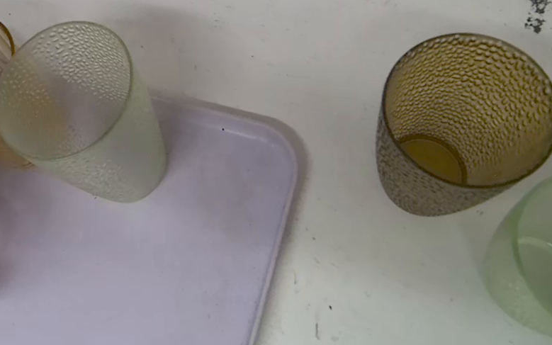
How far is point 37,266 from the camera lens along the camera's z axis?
1.061 ft

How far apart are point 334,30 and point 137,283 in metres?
0.23

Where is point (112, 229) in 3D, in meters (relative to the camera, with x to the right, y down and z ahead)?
(-0.118, 0.038, 0.330)

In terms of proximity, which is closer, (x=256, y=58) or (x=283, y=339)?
(x=283, y=339)

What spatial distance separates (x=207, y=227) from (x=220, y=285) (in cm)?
3.8

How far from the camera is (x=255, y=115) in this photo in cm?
35.5

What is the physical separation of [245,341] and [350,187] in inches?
4.58

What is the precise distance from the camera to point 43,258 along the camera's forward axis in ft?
1.06

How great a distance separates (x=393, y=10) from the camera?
14.87 inches

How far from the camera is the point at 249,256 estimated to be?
32.1 cm

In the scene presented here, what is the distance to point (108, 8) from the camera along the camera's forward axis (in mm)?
393

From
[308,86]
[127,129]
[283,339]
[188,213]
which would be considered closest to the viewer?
[127,129]

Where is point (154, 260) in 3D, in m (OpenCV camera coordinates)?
(-0.085, 0.056, 0.322)

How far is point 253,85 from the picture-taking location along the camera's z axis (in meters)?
0.36

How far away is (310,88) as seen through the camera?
360 millimetres

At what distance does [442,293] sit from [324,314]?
0.231 ft

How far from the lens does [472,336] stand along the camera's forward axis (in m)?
0.31

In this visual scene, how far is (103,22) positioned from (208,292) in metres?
0.23

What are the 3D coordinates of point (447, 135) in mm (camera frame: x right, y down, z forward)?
(107, -24, 333)

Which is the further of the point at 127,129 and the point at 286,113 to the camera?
the point at 286,113

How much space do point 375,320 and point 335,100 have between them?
14.1 cm

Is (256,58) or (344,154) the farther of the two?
(256,58)

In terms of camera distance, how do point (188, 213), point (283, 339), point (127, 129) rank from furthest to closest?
1. point (188, 213)
2. point (283, 339)
3. point (127, 129)
